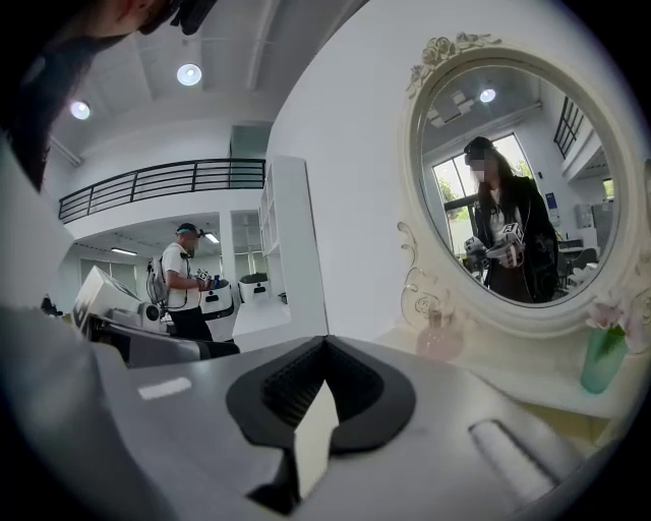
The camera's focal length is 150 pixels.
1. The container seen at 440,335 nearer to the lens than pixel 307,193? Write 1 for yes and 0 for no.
1
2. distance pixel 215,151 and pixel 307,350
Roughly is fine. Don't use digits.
four hundred sixty-four centimetres
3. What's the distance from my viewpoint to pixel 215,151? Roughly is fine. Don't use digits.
two hundred seventy-eight centimetres
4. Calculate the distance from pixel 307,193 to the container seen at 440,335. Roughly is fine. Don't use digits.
one hundred five centimetres
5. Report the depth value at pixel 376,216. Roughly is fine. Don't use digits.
forty-nine centimetres
